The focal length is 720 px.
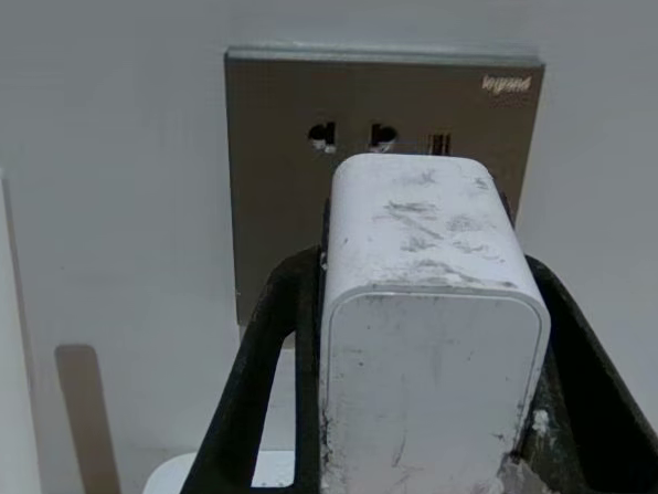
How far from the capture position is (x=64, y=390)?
25.8 centimetres

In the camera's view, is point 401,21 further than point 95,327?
No

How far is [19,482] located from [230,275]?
8.8 cm

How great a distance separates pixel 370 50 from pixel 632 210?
0.318 ft

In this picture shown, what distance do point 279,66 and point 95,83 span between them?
0.174 feet

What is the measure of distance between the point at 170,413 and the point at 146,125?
11.1 centimetres

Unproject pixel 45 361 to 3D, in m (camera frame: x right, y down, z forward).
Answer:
(-0.099, 0.041, 0.252)

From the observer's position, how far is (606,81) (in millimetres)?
203

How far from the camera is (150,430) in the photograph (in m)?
0.268

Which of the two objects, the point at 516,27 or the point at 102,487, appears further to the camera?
the point at 102,487

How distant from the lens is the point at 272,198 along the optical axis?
212 mm

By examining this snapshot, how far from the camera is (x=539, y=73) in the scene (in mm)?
194

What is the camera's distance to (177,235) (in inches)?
8.92

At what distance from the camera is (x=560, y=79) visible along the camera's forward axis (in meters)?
0.203

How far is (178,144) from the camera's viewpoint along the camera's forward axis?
0.212m

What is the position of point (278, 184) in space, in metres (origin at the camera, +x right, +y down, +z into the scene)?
(-0.014, -0.018, 0.210)

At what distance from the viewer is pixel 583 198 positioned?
8.68 inches

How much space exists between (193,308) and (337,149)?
7.7 centimetres

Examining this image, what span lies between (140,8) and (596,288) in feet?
0.540

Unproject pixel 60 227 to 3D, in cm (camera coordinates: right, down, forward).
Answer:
(-8.3, -0.6, 22.5)

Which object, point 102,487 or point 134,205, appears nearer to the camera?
point 134,205
